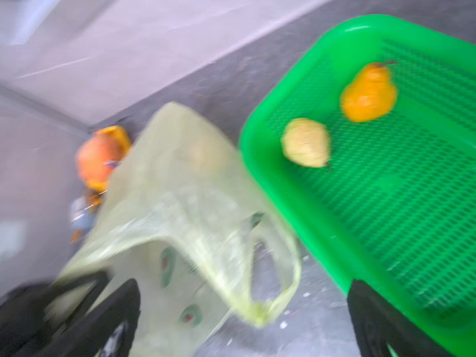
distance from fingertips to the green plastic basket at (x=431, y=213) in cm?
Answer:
Close to 29 centimetres.
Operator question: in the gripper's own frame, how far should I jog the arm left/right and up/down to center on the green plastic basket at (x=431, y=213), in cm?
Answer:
Move the gripper 23 centimetres to the right and 8 centimetres down.
